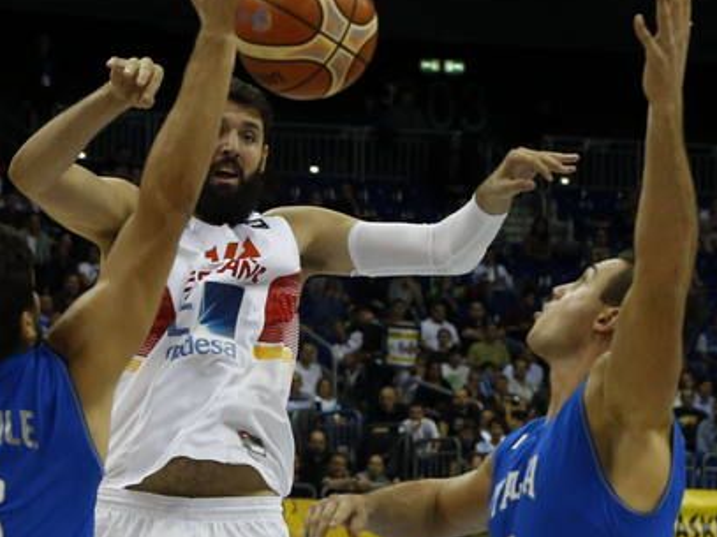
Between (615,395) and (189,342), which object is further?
(189,342)

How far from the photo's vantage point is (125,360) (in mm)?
4250

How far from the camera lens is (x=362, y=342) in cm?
2343

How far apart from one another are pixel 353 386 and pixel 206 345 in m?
16.3

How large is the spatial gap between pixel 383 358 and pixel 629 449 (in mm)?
18502

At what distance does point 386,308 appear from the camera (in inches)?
972

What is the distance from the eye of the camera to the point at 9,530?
4041 millimetres

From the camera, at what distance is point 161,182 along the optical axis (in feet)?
14.0

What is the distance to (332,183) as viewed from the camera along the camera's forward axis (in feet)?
96.1

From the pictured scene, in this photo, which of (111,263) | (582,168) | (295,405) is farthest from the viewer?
(582,168)

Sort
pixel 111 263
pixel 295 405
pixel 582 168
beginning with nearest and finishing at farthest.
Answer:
pixel 111 263, pixel 295 405, pixel 582 168

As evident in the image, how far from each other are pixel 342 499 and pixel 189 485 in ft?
2.86

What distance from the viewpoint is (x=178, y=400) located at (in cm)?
606

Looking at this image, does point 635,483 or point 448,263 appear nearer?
point 635,483

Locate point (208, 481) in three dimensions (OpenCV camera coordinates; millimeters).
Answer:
(-463, 659, 6051)

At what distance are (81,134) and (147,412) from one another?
1198 mm

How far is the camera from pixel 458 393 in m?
21.9

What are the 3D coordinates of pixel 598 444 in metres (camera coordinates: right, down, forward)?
(0.57, 0.42, 4.74)

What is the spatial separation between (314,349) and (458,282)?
15.6 feet

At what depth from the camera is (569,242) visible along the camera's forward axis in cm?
2869

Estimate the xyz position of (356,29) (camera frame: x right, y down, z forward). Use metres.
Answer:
(-0.01, -0.86, 7.07)

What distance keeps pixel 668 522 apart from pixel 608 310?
2.20 ft

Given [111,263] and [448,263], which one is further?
[448,263]
